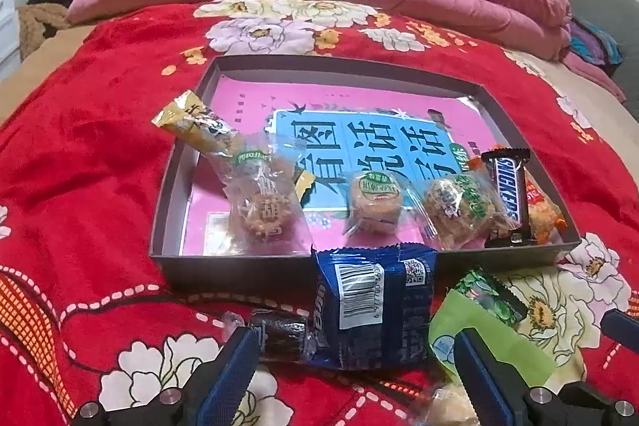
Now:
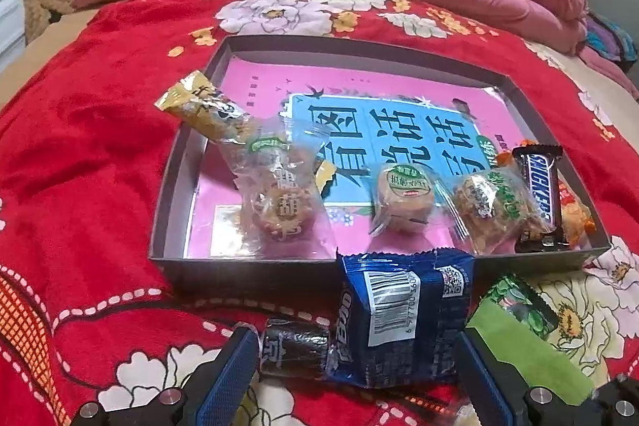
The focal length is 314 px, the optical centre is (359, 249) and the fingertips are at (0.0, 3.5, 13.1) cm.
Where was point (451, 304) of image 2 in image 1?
[415, 292]
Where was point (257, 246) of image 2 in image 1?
[243, 246]
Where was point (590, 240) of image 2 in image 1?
[561, 237]
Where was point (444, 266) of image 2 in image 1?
[408, 258]
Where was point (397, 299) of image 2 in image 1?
[364, 286]
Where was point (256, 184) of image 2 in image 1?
[242, 192]
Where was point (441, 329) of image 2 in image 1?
[407, 316]
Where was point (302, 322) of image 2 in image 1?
[284, 312]
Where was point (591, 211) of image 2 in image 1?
[561, 209]
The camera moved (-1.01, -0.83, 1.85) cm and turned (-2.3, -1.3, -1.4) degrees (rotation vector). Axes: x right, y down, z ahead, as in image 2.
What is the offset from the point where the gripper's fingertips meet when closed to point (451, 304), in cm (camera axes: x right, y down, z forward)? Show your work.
In image 1: (415, 292)
Lens distortion: too large to triangulate
Depth by eye ~ 13.0 cm
Right of the camera ~ 4.0 cm
Down from the camera ~ 2.4 cm
From the fingertips = (right, down, depth) - fingertips = (4.0, 2.4, 13.0) - (0.0, 3.5, 13.1) = (4.0, -1.1, -0.1) cm
If I closed now, would that point be between the fingertips? maybe
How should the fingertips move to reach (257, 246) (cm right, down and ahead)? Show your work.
In image 1: (243, 246)
Lens distortion: small
With the camera's turn undone = (243, 246) rotated by (2.3, 1.3, 1.4) degrees = (251, 231)
Parallax in y = 231 - 246 = -15 px
Pixels from centre = 231 - 249 = -18 px
Depth = (focal length * move down - pixels from centre * move ahead) / parallax = (314 * (-0.83) - (-18) * 1.85) / (-15) = (-260.62 - (-33.3)) / (-15) = -227.32 / (-15) = 15.2 cm
Right of the camera ~ -5.2 cm
Down from the camera ~ -0.1 cm
From the fingertips = (right, down, depth) - fingertips = (-5.2, -0.1, 15.2) - (0.0, 3.5, 13.1) = (-5.2, -3.6, 2.1) cm
If I closed now, would that point be between the fingertips? no
